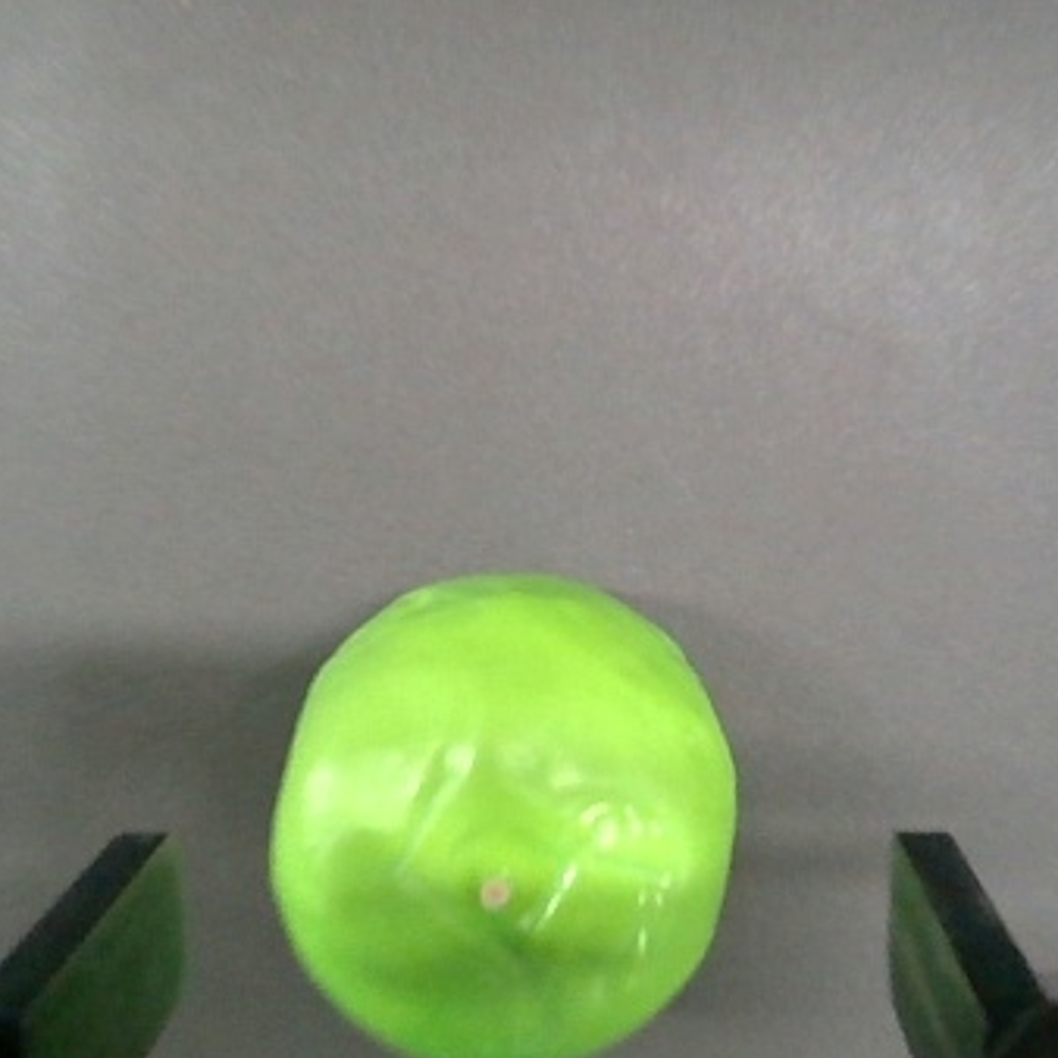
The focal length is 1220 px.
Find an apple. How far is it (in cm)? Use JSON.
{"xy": [502, 821], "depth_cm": 16.2}
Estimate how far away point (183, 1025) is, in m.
0.233
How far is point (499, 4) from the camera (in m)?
0.234
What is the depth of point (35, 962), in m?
0.119
